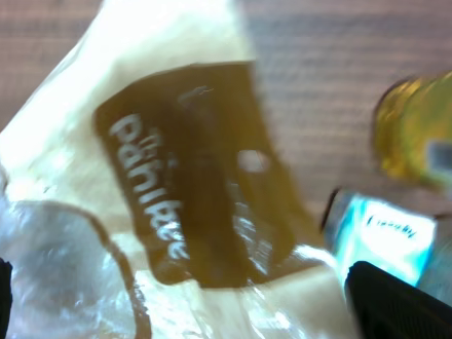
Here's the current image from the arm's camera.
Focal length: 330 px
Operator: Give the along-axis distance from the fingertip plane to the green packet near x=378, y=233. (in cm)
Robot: Roughly 7.7 centimetres.
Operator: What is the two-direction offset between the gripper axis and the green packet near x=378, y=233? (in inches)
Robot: It's 4.1 inches to the right and 1.7 inches down in the gripper's frame.
